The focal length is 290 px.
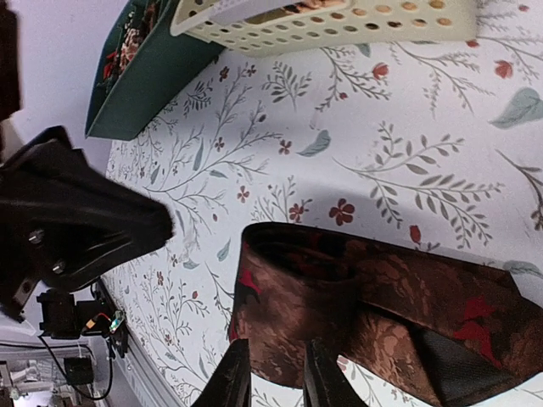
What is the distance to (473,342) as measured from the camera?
96 mm

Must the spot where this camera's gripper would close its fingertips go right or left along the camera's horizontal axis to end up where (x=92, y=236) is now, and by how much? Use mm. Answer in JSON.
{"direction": "left", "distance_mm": 92}

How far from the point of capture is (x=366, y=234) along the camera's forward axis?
16.2cm

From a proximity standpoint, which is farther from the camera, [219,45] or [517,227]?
[219,45]

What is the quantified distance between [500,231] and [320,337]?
10.2 centimetres

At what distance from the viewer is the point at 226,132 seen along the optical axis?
0.263 metres

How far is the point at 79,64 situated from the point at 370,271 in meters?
0.691

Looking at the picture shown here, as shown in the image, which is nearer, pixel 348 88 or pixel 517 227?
pixel 517 227

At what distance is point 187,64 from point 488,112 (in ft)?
0.963

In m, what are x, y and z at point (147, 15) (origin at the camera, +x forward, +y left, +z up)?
(0.300, 0.165, 0.243)

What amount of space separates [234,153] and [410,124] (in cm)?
15.2

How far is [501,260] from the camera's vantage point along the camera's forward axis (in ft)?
0.356

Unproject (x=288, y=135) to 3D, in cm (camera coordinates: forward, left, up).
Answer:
(21.0, -1.2, 4.9)

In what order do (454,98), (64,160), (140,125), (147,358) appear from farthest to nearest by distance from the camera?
(140,125)
(147,358)
(454,98)
(64,160)

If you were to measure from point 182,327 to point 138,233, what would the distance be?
0.225 metres

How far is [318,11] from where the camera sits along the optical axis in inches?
5.37

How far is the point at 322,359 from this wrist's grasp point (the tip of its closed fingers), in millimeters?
23

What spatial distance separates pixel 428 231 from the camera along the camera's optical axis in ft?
0.450

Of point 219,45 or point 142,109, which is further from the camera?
point 142,109

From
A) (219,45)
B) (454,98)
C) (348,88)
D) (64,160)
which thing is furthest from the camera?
(219,45)

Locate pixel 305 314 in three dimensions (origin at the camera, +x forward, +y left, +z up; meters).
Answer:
(0.124, -0.015, -0.051)

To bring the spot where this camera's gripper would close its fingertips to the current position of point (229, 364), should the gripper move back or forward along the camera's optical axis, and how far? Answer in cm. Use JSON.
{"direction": "back", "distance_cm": 1.9}

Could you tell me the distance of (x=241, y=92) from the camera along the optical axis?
25.5 cm

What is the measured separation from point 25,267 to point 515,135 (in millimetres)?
257

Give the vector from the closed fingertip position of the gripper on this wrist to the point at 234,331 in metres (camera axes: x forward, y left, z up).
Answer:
(0.056, 0.023, -0.020)

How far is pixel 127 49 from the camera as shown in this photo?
31.3 centimetres

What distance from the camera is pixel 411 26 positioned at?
127mm
